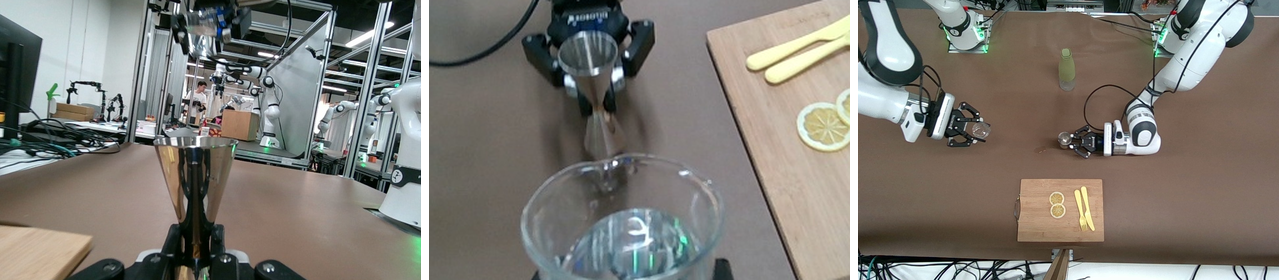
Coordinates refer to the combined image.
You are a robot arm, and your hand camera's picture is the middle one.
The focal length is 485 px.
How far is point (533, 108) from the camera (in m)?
0.600
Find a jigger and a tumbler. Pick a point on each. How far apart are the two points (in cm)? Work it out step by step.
Jigger: pixel (595, 75), depth ≈ 39.1 cm
Tumbler: pixel (624, 270), depth ≈ 14.3 cm
Offset across the image ≈ 8.8 cm
Depth offset = 39.1 - 14.3 = 24.8 cm
Distance = √(offset across the image² + depth offset²) = √(8.8² + 24.8²) = 26.3 cm
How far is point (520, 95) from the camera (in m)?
0.615
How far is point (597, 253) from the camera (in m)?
0.145
